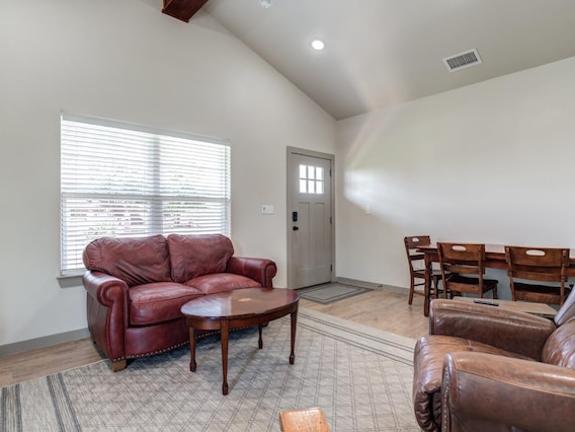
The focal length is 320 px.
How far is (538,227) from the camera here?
3483 mm

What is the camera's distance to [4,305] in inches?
103

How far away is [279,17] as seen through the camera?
371cm

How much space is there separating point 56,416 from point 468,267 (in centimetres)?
352

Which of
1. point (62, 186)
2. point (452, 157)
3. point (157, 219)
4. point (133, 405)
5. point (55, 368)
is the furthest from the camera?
point (452, 157)

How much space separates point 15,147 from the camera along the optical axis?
266 cm

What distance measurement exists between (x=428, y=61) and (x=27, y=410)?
472 centimetres

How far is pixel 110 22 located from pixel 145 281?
2.55 metres

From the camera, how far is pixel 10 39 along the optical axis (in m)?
2.64

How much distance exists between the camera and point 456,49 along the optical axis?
352 centimetres

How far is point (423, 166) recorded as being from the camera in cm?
439

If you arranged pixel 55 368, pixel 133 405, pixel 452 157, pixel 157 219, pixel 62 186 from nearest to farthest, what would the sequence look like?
pixel 133 405
pixel 55 368
pixel 62 186
pixel 157 219
pixel 452 157

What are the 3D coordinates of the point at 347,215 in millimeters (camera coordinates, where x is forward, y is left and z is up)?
(5294, -989, 9)

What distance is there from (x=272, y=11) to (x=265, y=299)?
126 inches

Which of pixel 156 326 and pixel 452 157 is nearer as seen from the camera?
pixel 156 326

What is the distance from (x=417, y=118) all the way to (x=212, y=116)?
2761 millimetres

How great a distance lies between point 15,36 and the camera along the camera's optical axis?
2.66 metres

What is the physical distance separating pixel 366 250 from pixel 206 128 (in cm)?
297

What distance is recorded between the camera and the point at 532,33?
3.13 metres

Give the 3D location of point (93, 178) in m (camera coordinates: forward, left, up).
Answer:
(3.04, 1.86, 0.35)

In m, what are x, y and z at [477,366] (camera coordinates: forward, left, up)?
(1.10, -0.64, -0.51)

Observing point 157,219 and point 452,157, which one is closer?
point 157,219

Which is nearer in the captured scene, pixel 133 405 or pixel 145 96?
pixel 133 405
